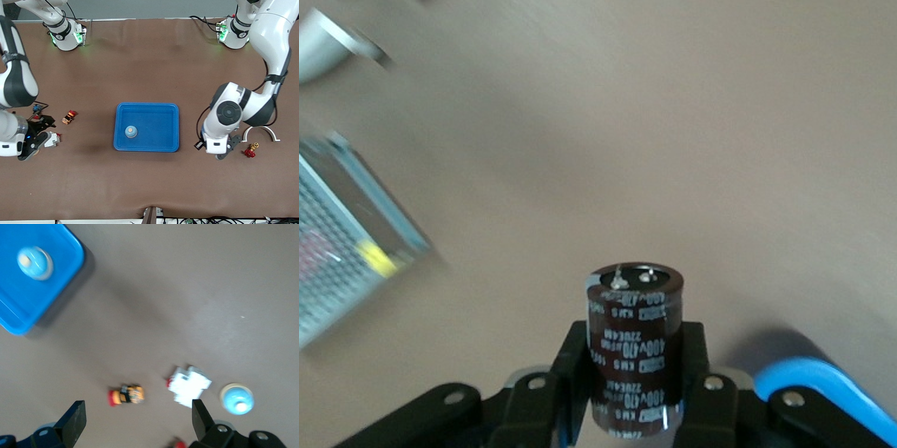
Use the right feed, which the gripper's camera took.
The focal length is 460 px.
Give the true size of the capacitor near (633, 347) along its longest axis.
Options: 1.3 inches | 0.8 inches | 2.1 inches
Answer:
2.1 inches
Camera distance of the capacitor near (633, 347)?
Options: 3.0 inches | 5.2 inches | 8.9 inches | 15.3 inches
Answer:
5.2 inches
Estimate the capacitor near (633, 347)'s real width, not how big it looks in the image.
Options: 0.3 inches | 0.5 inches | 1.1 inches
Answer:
1.1 inches
